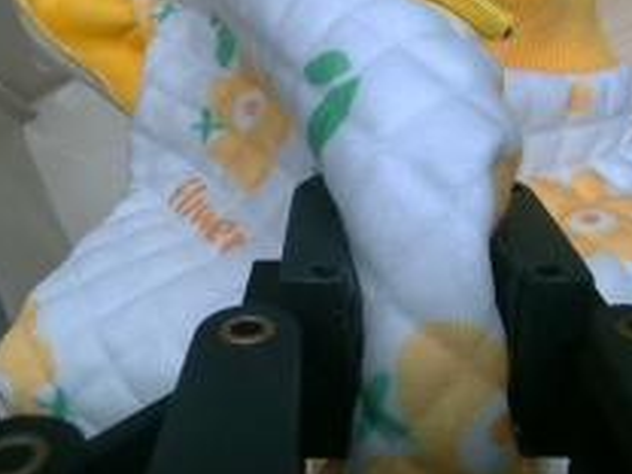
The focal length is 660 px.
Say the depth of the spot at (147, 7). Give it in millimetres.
166
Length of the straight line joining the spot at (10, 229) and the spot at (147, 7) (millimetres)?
157
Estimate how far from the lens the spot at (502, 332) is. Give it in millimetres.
83
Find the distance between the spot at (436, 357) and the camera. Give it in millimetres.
80
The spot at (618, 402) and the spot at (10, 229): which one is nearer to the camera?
spot at (618, 402)
